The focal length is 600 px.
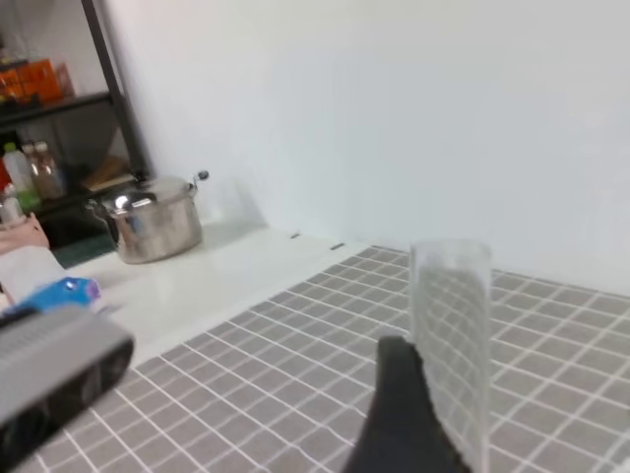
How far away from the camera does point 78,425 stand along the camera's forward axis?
0.708 metres

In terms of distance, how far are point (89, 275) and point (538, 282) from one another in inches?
35.52

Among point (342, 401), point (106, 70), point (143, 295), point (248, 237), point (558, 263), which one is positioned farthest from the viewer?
point (106, 70)

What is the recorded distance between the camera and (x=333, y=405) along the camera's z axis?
25.23 inches

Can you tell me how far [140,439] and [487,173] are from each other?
567 millimetres

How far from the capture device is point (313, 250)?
1146mm

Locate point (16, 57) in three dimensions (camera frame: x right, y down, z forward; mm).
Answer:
(-1114, -754, 2336)

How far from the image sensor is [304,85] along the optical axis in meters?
1.087

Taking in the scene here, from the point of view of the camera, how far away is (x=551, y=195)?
2.547 feet

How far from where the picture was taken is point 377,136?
986mm

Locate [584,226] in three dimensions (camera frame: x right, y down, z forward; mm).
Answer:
(351, -33, 757)

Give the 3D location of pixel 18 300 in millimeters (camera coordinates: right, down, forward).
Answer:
(-487, 81, 1028)

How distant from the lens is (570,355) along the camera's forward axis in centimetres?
64.4

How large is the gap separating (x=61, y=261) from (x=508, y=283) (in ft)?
4.229

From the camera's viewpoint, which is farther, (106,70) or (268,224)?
(106,70)

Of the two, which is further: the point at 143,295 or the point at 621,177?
the point at 143,295

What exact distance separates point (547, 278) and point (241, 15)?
0.749 m

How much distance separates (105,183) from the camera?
1.853 meters

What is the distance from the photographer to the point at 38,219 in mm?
1753

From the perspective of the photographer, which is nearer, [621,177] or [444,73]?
[621,177]

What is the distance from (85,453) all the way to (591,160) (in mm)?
666

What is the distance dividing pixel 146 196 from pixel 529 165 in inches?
31.67

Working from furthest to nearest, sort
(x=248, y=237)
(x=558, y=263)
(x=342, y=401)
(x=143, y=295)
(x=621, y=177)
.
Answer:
(x=248, y=237), (x=143, y=295), (x=558, y=263), (x=621, y=177), (x=342, y=401)
